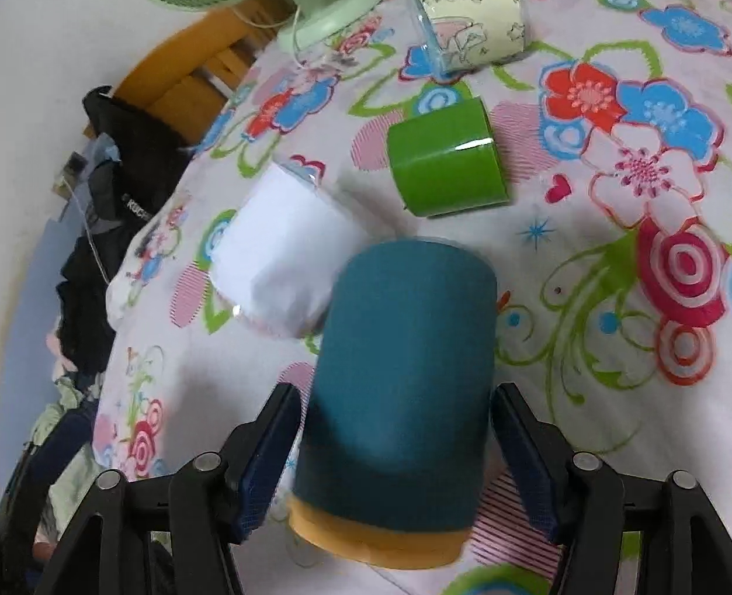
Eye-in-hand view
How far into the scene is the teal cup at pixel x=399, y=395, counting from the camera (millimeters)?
96 millimeters.
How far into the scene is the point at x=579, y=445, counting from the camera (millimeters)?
112 millimeters.
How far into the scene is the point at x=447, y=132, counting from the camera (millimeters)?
140 millimeters.
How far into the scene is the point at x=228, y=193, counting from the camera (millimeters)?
305 millimeters.
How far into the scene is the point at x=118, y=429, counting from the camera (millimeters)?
282 millimeters.
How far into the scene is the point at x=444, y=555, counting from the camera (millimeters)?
84 millimeters.
